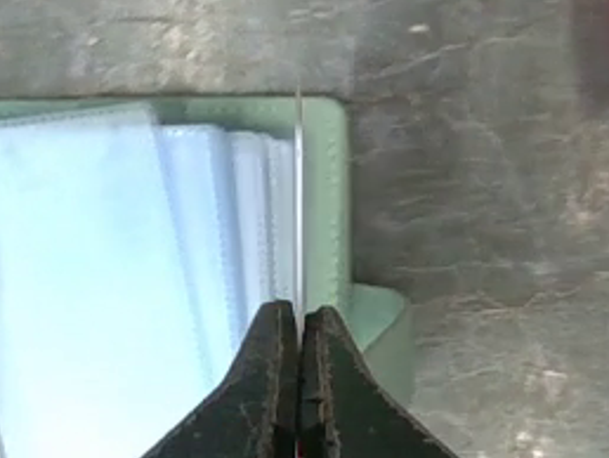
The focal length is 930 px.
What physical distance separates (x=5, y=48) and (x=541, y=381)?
0.139 meters

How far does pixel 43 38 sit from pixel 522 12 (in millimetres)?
102

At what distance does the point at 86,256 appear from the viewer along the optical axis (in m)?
0.198

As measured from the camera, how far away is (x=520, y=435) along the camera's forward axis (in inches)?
8.21

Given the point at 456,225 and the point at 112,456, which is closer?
the point at 456,225

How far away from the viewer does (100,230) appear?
0.644ft

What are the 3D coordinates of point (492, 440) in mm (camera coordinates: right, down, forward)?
(43, 48, 210)

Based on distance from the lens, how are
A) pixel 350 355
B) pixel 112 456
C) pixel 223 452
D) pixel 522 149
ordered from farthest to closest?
pixel 112 456
pixel 522 149
pixel 350 355
pixel 223 452

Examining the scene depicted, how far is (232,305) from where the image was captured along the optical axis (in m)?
0.200

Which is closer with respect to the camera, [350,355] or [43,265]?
[350,355]

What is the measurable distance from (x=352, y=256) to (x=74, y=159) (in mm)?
63

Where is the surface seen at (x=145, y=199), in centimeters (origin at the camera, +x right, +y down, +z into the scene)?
(-3.3, -0.6, 19.4)

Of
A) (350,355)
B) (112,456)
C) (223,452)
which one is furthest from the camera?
(112,456)

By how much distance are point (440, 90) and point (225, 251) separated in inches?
2.22

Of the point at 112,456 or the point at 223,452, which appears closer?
the point at 223,452

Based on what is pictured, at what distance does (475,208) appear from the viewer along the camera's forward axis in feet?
0.646

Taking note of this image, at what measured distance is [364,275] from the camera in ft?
0.670

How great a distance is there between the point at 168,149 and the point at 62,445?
78mm

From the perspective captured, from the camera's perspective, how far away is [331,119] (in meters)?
0.196

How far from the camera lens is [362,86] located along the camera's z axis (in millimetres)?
194

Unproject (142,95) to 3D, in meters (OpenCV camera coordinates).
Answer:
(-0.035, -0.029, 0.201)

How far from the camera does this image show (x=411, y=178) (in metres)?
0.197
